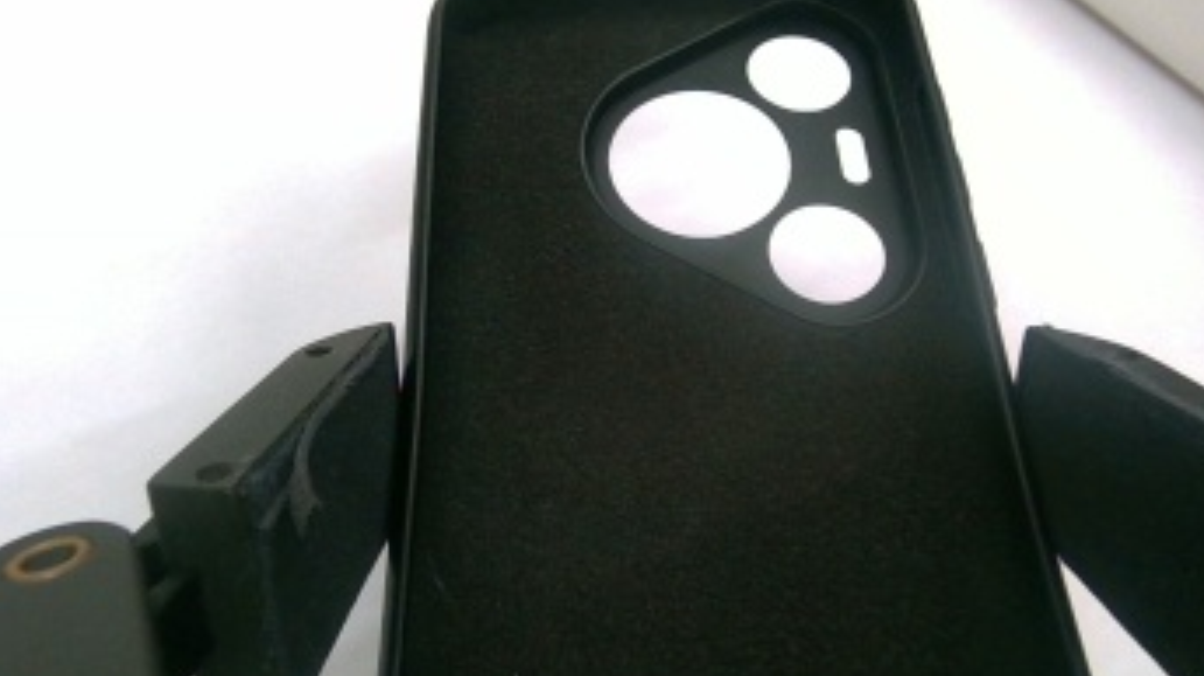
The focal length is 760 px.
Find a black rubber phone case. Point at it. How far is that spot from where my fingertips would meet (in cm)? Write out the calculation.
Where the fingertips would meet: pixel (694, 371), depth ~ 11.2 cm
Black rubber phone case: pixel (726, 576), depth ~ 8.5 cm
Ahead = object depth - fingertip depth = 8.5 - 11.2 = -2.7 cm
Right of the fingertips ~ 0.1 cm
Down from the fingertips ~ 2.2 cm
Total distance = sqrt(ahead**2 + right**2 + down**2) = sqrt((-2.7)**2 + 0.1**2 + 2.2**2) = 3.5 cm
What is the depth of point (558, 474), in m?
0.089
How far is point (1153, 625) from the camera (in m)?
0.073
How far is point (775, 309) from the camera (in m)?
0.099
